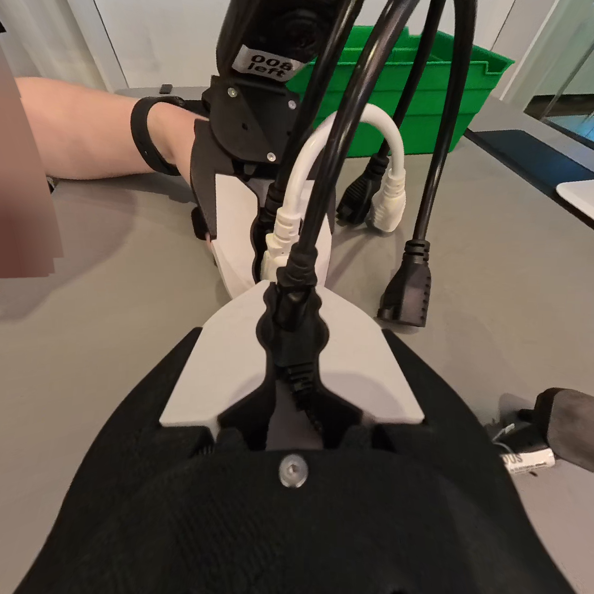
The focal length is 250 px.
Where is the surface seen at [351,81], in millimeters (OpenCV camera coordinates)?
(18, -72, 83)

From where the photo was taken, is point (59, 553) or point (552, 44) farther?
point (552, 44)

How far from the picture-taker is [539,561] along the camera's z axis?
42 millimetres

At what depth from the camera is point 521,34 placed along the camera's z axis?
215.5 centimetres

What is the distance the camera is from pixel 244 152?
0.157 meters

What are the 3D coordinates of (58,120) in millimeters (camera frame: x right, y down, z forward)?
(-229, -169, 239)

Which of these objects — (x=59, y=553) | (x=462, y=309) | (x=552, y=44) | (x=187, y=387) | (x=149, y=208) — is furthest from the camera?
(x=552, y=44)

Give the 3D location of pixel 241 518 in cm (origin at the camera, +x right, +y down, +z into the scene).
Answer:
(-1.0, 3.9, 4.4)

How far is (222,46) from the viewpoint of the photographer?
14.6cm

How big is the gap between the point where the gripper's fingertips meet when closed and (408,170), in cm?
29.4

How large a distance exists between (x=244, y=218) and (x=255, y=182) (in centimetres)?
3.7

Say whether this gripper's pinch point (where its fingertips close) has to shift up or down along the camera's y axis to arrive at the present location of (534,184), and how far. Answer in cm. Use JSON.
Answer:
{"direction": "up", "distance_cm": 14.1}

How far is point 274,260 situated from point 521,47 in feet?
11.650

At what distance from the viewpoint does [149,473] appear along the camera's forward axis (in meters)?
0.053

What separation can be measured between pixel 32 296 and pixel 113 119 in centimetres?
17.2

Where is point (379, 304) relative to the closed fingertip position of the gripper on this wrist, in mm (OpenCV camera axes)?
(69, 12, 60)

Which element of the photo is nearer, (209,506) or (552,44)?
(209,506)

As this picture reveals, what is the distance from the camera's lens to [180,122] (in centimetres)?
20.2

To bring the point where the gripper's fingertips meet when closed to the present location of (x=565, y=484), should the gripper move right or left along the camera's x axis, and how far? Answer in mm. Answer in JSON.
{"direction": "right", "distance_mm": 149}

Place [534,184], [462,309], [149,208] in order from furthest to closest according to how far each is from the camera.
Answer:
[534,184]
[149,208]
[462,309]

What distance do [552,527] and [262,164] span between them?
25.8 centimetres

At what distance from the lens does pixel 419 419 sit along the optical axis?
0.064 m

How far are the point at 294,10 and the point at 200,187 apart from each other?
0.297 feet

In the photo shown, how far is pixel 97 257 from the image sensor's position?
0.741 feet

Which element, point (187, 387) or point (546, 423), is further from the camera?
point (546, 423)

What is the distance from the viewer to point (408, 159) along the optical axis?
353 millimetres

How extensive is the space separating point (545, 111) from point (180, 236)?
386.7cm
